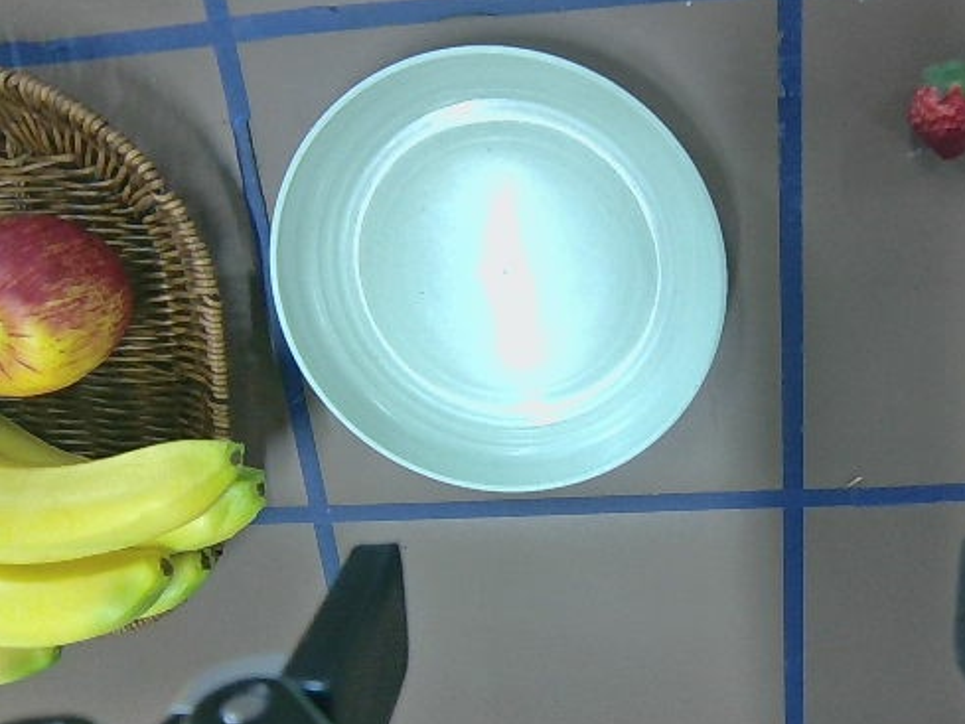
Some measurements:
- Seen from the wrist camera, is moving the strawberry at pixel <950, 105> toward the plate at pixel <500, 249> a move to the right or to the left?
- Left.
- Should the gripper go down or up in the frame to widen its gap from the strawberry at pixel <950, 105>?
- Down.
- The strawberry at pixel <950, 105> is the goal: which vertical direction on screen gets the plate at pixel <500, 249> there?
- Up.
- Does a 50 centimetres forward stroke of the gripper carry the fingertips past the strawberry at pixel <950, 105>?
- Yes.
